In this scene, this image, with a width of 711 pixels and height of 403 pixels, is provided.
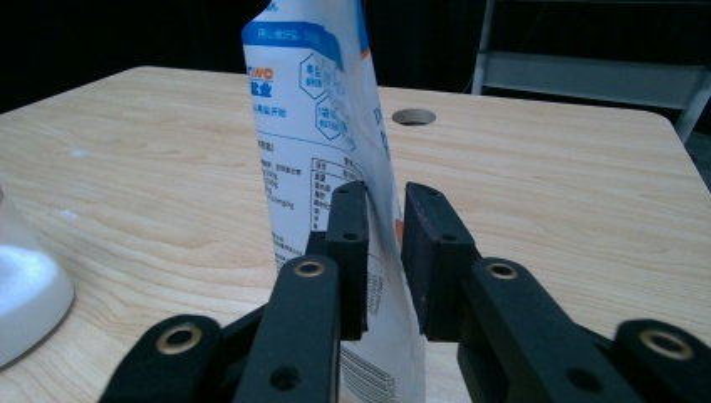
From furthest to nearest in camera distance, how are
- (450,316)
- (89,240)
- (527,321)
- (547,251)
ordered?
(89,240), (547,251), (450,316), (527,321)

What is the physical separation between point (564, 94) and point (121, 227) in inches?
61.36

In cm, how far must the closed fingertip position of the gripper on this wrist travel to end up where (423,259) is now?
3.1

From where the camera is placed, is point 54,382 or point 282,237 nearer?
point 282,237

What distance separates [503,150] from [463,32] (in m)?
1.368

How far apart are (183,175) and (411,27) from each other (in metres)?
1.328

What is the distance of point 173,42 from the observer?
130.3cm

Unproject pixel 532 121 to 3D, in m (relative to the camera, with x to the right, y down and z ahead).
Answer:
(0.186, -0.083, 0.380)

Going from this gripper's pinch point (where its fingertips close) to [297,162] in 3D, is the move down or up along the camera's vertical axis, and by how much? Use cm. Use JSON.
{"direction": "up", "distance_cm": 1.8}

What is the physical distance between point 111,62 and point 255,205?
1.133 m

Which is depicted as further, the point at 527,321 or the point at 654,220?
the point at 654,220

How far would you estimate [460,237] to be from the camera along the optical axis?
7.7 cm

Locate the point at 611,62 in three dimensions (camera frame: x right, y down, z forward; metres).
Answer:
(0.905, -0.488, 1.277)

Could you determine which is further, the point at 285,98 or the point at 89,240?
the point at 89,240

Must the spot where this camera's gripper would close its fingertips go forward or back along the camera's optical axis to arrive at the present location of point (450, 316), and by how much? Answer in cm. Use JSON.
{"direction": "back", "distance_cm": 3.3}

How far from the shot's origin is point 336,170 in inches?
4.29

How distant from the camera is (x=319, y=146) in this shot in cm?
10.6

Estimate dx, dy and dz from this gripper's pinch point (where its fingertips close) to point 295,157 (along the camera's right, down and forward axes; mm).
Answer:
(-27, -20, -2)

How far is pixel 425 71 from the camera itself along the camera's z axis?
1.547 metres

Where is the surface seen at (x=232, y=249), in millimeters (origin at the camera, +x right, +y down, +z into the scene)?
(-85, 33, 253)

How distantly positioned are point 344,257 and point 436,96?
41.7cm

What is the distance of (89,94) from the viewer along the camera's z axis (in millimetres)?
551

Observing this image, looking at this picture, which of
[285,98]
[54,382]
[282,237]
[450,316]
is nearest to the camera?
[450,316]

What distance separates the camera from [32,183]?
0.344 meters

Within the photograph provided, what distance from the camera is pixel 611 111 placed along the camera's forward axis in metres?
0.387

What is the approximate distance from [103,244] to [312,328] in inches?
10.81

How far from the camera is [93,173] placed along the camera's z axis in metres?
0.352
